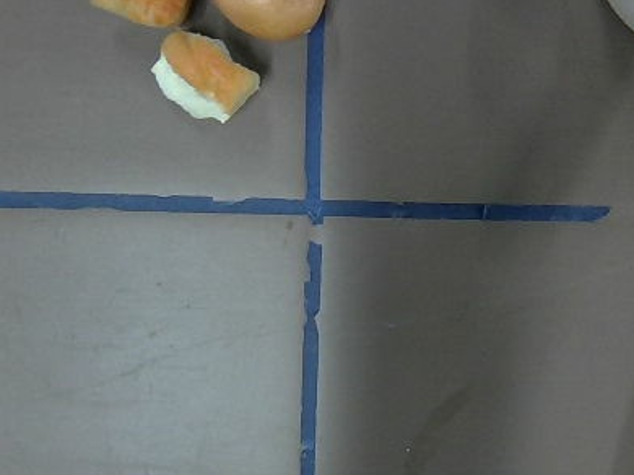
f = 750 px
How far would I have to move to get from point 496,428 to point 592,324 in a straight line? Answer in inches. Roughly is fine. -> 4
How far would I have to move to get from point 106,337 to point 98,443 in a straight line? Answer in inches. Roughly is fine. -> 3
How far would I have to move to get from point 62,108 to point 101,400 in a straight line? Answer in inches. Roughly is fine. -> 7
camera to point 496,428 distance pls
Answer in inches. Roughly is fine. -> 19
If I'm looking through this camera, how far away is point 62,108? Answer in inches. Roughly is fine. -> 18
